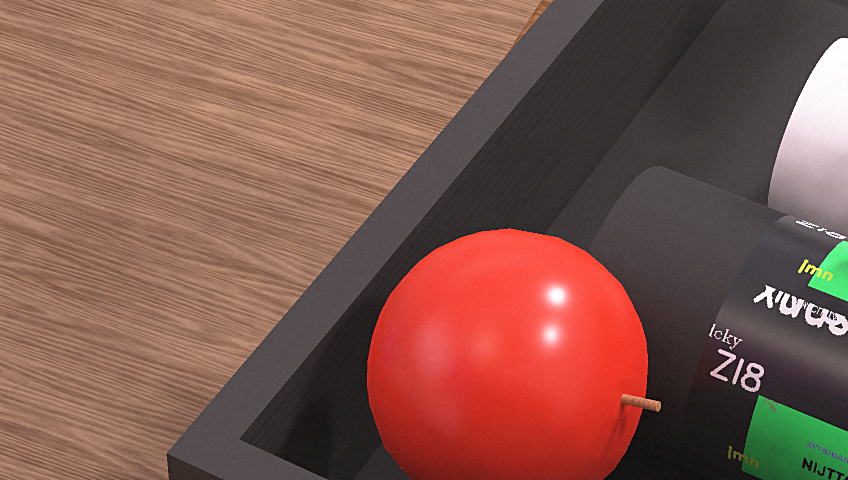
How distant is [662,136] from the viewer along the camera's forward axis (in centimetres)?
83.6

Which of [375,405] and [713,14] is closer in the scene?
[375,405]

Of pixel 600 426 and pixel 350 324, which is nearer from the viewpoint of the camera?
pixel 600 426

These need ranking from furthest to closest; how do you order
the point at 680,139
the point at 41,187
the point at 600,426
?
1. the point at 41,187
2. the point at 680,139
3. the point at 600,426

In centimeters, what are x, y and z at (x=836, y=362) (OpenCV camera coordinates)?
(10.8, 3.2, 67.2)

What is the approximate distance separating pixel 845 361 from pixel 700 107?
0.192 m

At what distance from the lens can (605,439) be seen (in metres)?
0.647

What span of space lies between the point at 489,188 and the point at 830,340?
119 mm

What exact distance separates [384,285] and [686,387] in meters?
0.086

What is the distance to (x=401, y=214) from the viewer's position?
70.5 centimetres

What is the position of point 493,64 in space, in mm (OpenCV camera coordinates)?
(53, -134, 1966)

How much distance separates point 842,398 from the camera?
0.670m

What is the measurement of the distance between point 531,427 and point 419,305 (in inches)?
1.66

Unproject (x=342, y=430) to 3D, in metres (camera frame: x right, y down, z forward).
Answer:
(-0.022, 0.052, 0.709)

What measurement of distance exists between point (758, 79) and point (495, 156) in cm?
15.3

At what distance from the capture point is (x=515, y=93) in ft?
2.433

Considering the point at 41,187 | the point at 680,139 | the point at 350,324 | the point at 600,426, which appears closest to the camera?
the point at 600,426

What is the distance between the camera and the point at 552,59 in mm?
752

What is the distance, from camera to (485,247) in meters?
0.651

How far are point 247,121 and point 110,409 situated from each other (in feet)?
0.976

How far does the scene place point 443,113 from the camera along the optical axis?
1926 mm

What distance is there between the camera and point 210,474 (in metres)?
0.639
